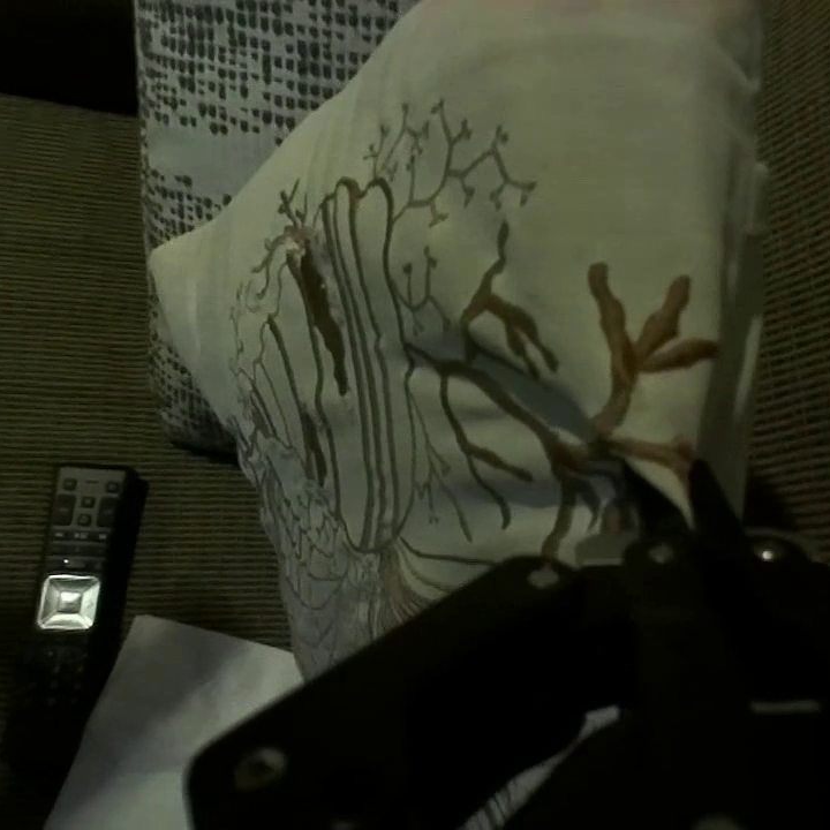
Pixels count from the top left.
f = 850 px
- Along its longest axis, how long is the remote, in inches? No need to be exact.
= 8
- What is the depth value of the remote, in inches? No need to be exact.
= 21
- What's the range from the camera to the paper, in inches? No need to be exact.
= 22
